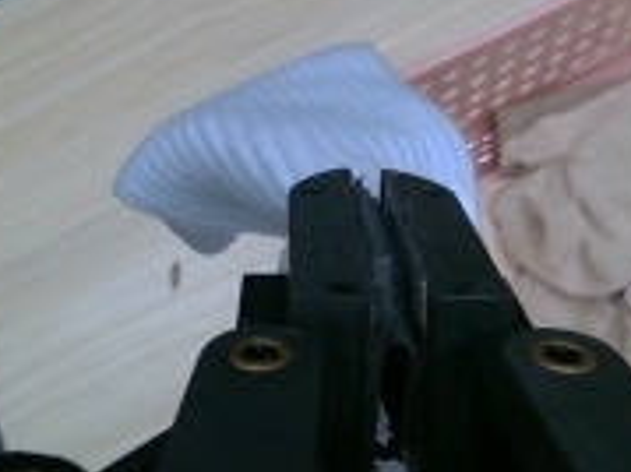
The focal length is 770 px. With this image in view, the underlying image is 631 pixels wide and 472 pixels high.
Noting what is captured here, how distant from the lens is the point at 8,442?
1.247 ft

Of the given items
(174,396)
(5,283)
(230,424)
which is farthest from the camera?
(5,283)

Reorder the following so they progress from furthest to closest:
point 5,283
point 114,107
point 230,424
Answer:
point 114,107 → point 5,283 → point 230,424

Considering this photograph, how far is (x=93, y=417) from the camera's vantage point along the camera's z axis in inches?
14.95

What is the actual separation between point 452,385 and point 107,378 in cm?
33.1

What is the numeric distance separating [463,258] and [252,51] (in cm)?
37.0

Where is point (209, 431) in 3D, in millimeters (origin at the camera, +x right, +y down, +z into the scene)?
(-9, 16, 63)

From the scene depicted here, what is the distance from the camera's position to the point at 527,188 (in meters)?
0.374

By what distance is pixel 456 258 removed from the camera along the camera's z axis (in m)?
0.089

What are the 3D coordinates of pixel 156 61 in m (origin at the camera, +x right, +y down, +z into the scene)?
(-0.093, -0.103, 0.442)

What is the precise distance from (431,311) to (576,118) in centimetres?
32.9

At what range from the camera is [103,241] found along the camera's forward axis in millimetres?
409

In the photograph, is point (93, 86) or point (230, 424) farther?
point (93, 86)

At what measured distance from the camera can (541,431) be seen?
0.215 feet

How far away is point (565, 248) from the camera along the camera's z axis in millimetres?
357

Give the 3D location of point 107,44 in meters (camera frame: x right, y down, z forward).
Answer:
(-0.125, -0.115, 0.450)

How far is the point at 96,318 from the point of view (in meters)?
0.396

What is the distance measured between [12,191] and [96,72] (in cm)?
8.5

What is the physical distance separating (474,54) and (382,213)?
0.795 feet

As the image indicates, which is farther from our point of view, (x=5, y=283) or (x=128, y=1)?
(x=128, y=1)

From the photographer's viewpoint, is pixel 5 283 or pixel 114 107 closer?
pixel 5 283

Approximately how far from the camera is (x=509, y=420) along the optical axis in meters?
0.072
